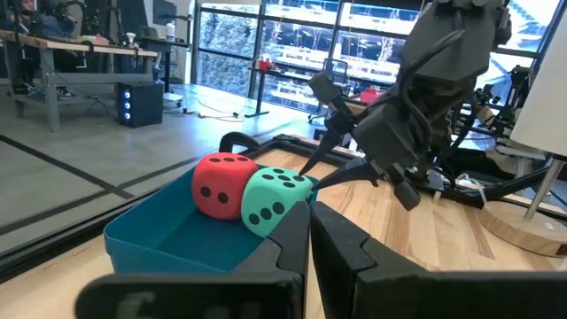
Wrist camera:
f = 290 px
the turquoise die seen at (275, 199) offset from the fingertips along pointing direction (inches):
9.8
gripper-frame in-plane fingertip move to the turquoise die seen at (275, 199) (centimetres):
left by 2.4 / down by 12.4
